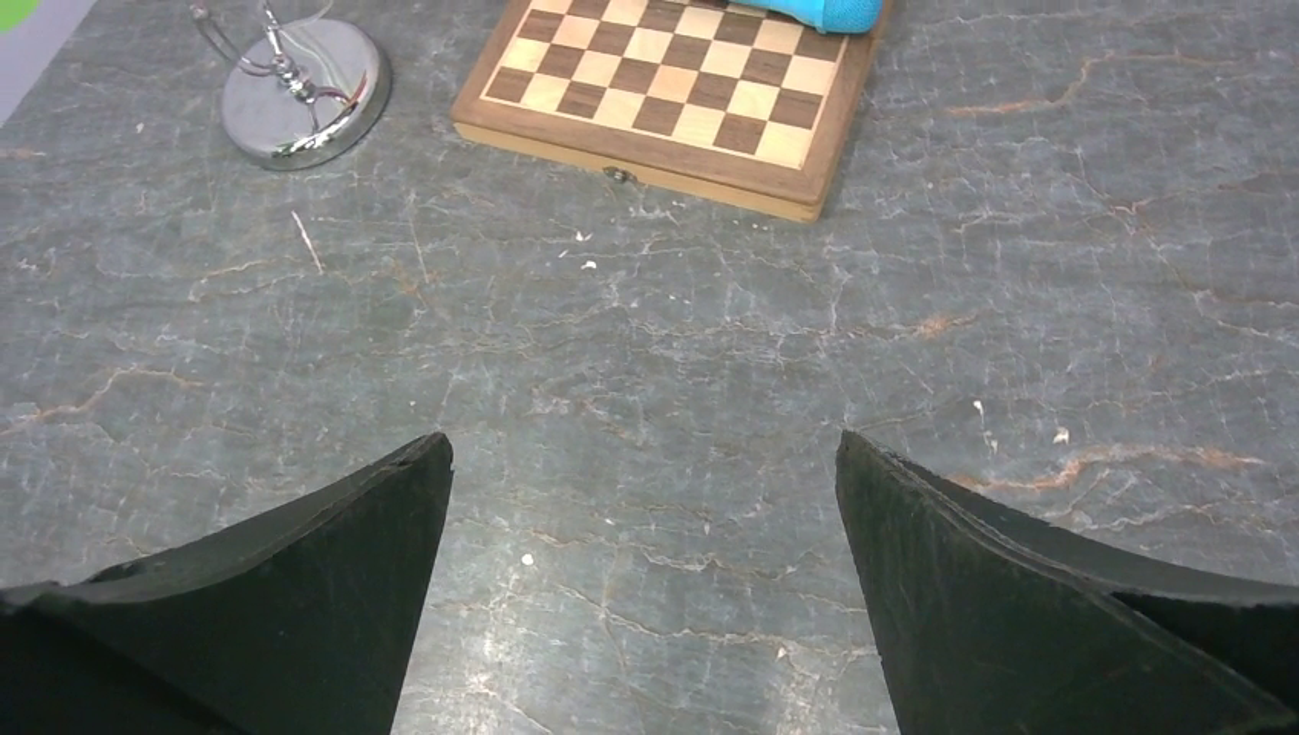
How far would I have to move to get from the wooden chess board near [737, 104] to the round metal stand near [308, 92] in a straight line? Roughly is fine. 0.35 m
